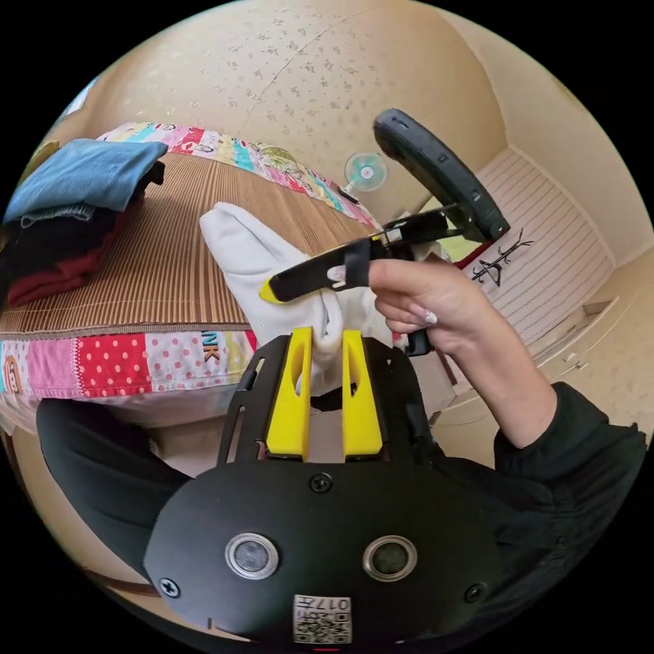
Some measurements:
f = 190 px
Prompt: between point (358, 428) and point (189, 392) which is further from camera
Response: point (189, 392)

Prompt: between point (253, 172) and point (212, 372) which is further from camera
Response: point (253, 172)

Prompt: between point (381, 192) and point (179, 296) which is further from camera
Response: point (381, 192)

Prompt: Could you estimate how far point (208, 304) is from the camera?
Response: approximately 31.9 cm

